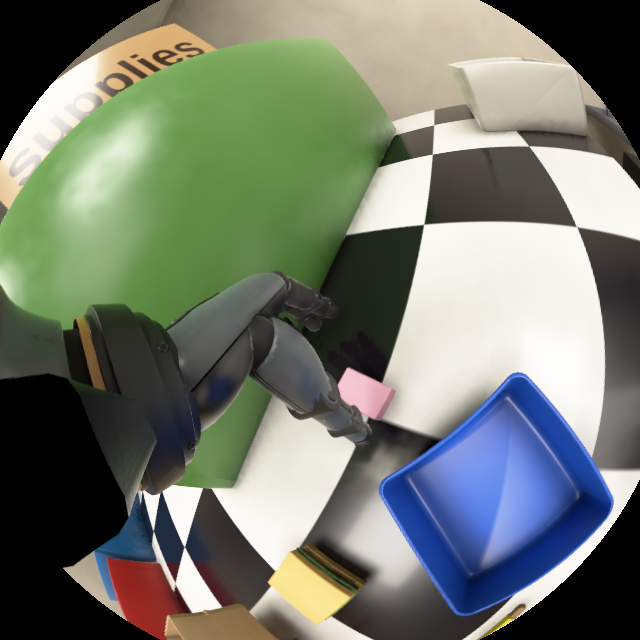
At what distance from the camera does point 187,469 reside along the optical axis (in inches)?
6.74

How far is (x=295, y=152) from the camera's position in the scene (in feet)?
0.760

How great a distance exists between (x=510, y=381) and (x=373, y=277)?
0.625 feet

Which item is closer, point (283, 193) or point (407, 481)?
point (407, 481)

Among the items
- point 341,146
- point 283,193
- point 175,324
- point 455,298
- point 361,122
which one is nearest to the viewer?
point 175,324

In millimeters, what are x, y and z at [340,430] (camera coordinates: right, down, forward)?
(13, 68, 120)

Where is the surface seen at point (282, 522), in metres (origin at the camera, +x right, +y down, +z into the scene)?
(-0.041, 0.220, 0.158)

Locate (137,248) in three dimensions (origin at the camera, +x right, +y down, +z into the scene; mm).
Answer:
(-157, -61, 131)

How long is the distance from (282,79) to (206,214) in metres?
0.284

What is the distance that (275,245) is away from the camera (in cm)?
23.5

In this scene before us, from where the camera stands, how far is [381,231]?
0.280 m

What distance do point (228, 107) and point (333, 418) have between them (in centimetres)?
33.3

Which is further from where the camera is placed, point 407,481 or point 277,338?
point 407,481

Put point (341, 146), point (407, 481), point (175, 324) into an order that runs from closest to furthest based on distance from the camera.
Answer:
point (175, 324)
point (407, 481)
point (341, 146)

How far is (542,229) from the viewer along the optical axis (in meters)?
0.127

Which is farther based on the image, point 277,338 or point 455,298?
point 455,298

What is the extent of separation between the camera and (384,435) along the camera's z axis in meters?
0.158

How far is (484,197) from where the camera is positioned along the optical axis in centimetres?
19.1

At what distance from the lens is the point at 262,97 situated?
174mm

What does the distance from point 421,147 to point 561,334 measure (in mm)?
464

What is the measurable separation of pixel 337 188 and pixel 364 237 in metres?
0.095

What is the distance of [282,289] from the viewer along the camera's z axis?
11.8 cm

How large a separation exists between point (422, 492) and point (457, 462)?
0.114ft
